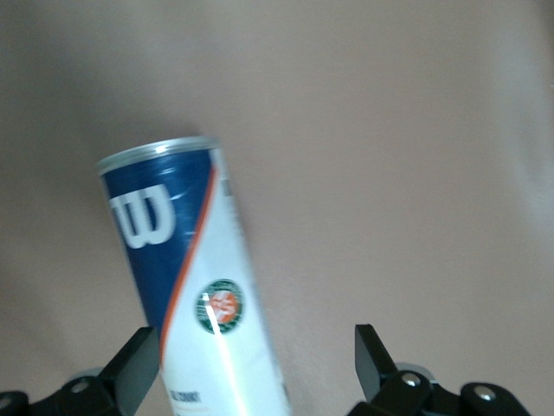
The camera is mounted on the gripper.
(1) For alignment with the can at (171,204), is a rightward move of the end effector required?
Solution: No
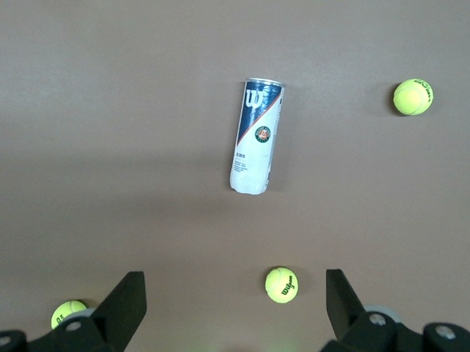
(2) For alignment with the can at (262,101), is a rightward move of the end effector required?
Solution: Yes
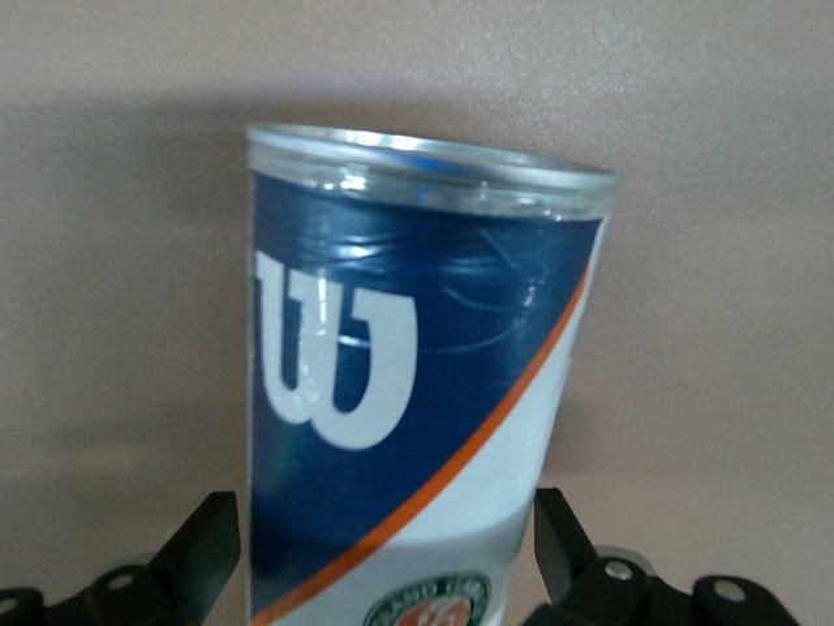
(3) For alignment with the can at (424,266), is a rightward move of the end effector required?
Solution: Yes
